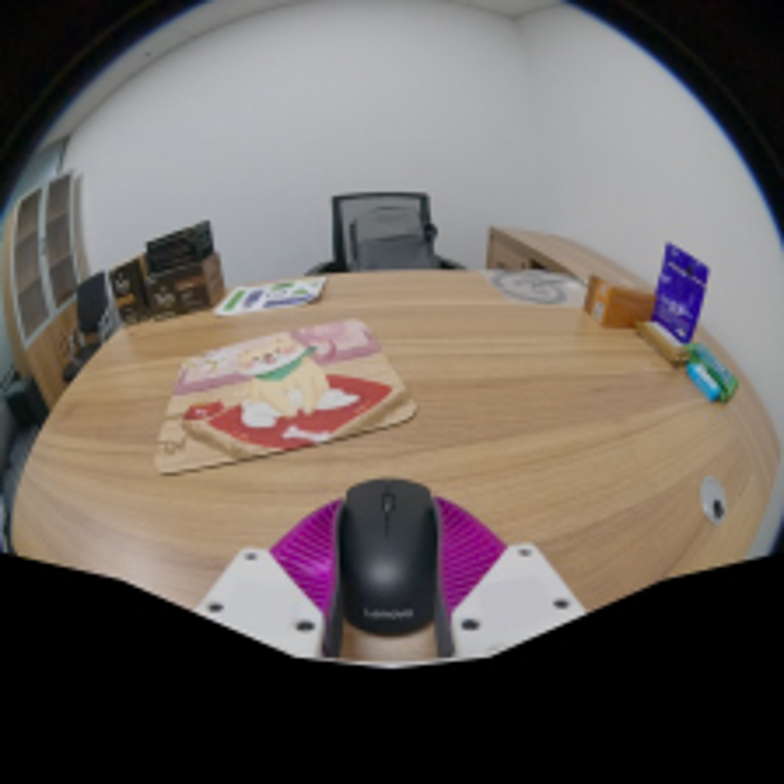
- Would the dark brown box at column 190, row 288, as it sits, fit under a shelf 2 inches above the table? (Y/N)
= N
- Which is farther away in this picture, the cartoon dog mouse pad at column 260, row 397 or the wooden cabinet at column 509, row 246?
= wooden cabinet
